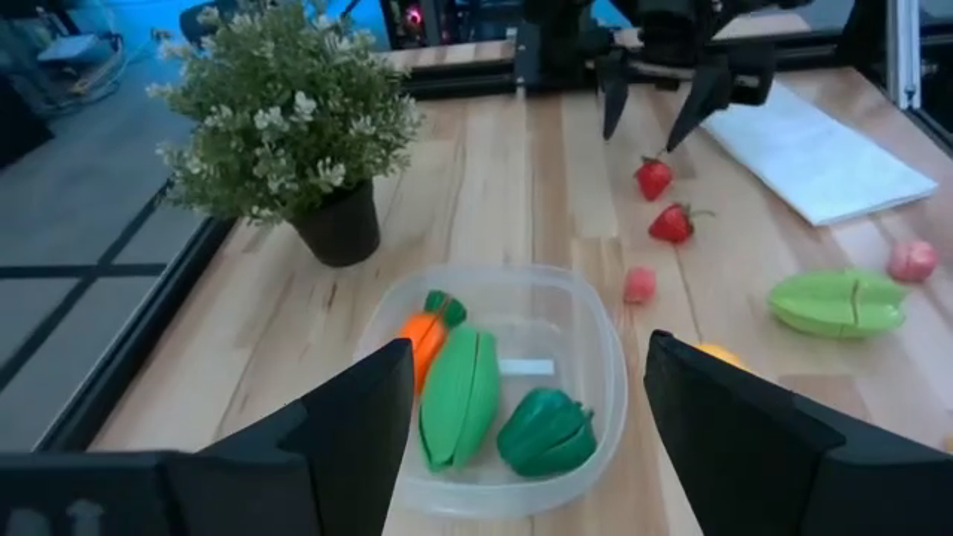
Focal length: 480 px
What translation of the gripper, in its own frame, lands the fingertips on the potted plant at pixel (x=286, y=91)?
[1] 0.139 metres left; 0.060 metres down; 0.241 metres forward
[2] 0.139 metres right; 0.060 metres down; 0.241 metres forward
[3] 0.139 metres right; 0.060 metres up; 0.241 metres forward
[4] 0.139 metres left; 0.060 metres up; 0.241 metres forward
[4]
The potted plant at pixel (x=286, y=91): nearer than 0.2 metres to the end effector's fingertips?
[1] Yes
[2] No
[2]
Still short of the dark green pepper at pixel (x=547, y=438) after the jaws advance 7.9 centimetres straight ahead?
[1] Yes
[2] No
[1]
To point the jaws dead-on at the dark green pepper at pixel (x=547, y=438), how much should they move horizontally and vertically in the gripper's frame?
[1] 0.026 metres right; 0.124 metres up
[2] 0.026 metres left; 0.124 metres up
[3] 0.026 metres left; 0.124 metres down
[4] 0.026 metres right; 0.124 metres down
[4]
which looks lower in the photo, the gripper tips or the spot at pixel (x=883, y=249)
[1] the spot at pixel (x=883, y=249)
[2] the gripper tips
[2]
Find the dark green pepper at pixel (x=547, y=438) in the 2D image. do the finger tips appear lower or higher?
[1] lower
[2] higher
[2]
